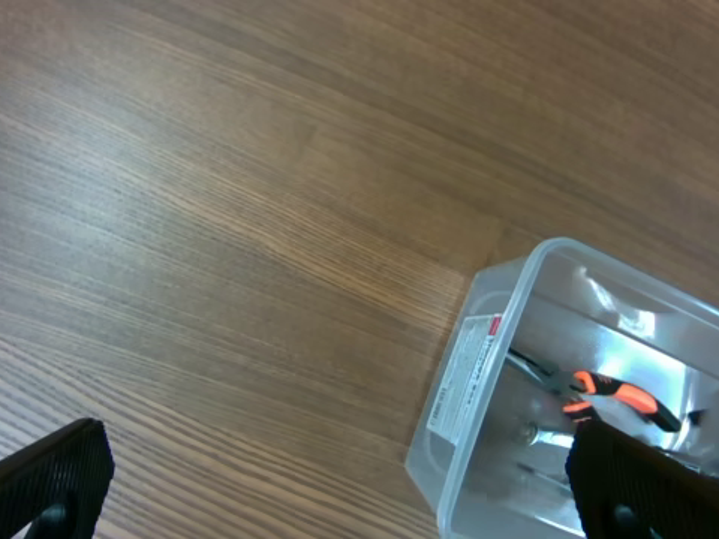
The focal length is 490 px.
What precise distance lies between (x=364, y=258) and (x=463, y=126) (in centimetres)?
13.2

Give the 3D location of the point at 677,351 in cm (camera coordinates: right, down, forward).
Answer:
(26.3, 6.8, 40.7)

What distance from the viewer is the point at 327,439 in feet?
1.116

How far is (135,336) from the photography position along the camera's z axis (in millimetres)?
318

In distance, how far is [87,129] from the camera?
32.2 centimetres

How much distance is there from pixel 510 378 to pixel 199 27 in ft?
1.133

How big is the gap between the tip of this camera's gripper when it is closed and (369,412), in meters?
0.262

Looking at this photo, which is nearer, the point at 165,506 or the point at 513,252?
the point at 165,506

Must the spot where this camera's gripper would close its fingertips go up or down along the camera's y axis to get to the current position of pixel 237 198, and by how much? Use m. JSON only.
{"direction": "up", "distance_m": 0.084}

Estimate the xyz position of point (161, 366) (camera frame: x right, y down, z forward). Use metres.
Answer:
(-0.133, 0.065, 0.320)

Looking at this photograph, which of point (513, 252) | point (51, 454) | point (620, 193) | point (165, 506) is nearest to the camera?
point (51, 454)

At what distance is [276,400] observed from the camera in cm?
33.4

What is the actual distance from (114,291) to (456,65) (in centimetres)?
30.5

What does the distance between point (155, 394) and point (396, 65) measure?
0.973 feet

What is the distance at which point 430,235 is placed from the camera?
14.54 inches

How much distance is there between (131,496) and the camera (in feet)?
1.015

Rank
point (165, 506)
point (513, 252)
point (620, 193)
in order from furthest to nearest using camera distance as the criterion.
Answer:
point (620, 193), point (513, 252), point (165, 506)

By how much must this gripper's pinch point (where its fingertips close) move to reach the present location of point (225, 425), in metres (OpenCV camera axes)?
(-0.087, 0.072, 0.231)

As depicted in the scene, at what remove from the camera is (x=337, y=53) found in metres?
0.366

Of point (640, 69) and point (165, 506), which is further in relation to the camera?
point (640, 69)

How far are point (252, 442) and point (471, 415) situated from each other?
0.505 feet

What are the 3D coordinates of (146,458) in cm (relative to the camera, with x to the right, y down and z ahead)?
(-14.1, 12.5, 31.3)

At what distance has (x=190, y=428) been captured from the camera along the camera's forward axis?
32.1 cm

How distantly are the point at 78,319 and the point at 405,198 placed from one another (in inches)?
9.49

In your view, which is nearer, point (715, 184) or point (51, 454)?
point (51, 454)

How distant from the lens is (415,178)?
1.215 ft

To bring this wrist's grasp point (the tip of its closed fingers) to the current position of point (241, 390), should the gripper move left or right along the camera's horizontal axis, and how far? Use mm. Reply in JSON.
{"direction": "left", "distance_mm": 77}
